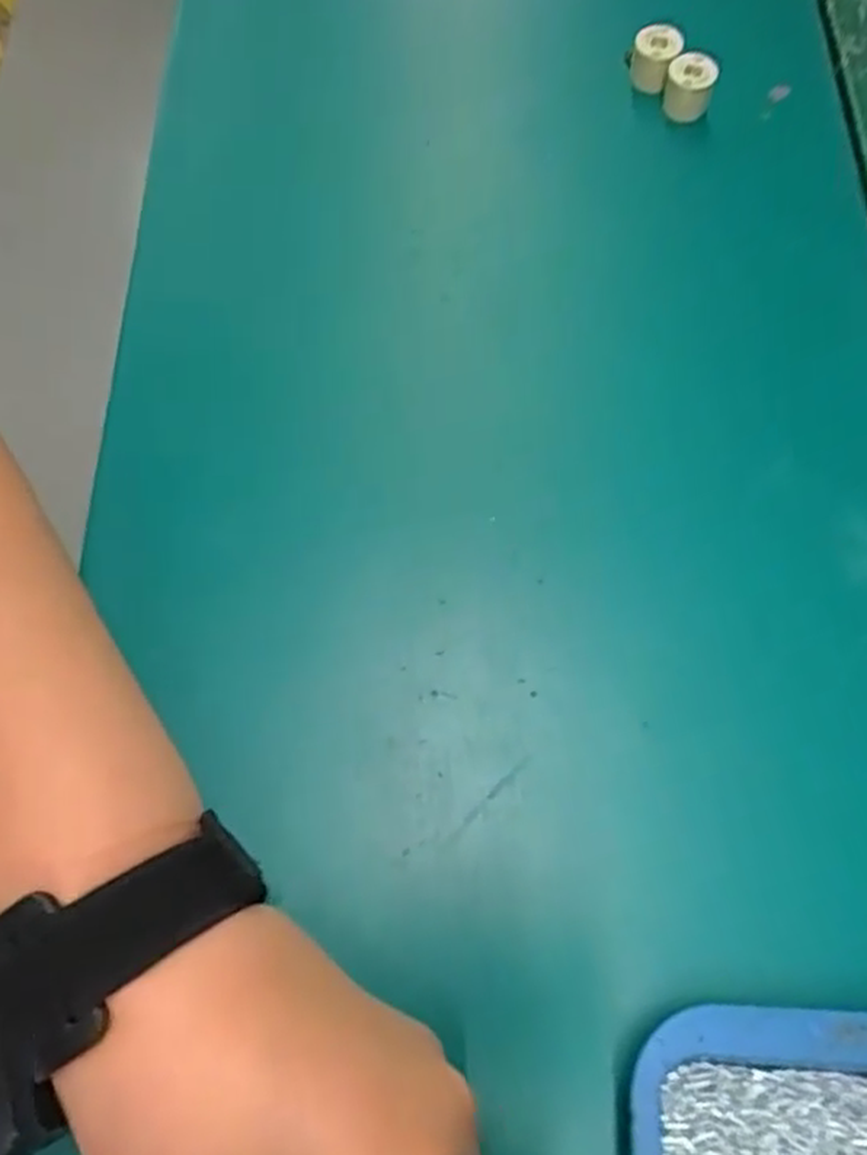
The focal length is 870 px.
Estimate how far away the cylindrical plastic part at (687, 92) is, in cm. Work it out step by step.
Edges: (690, 51), (690, 124)
Real size ≈ 3.2 cm
Apparent size = 124 − 51 = 73 px
Depth = focal length × real size / apparent size = 870 × 3.2 / 73 = 38.1 cm
